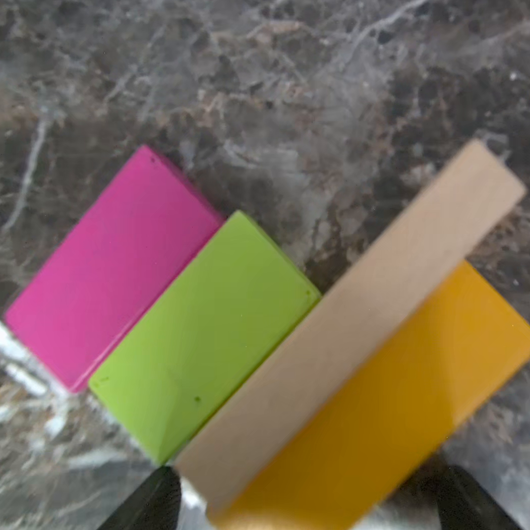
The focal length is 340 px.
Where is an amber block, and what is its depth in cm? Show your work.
Location: (393, 395)
Endpoints: (337, 392), (415, 470)
Apparent span = sqrt((415 - 337)^2 + (470 - 392)^2) = 110 px
Physical span: about 2.6 cm
Distance from the camera = focal length * physical span / apparent span = 340 * 2.6 / 110 = 8.0 cm
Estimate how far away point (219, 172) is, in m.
0.10
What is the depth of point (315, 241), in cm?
10.0
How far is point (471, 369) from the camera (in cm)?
8.2
